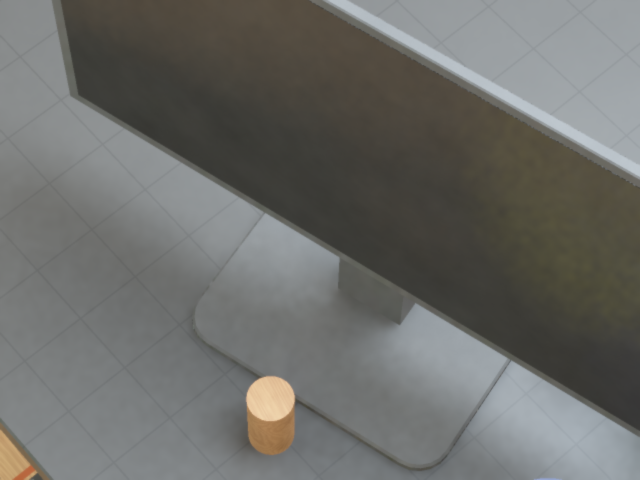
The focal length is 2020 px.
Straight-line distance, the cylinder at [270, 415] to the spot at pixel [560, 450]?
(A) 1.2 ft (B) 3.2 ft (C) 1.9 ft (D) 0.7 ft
D

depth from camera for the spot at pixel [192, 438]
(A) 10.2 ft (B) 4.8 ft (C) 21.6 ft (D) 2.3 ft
B

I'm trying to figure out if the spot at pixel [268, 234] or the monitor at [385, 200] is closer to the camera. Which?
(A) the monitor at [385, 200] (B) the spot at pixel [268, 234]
A

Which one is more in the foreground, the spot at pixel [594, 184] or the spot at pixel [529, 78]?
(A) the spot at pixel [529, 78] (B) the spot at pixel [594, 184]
B

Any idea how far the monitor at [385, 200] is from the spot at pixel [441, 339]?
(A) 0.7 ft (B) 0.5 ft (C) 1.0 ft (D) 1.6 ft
A

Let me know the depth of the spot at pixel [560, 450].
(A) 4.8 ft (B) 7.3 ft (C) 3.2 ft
A

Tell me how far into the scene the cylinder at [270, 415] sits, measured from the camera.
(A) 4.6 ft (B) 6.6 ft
A

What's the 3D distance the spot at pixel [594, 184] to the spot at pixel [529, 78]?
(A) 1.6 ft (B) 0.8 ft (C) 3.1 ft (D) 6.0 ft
A

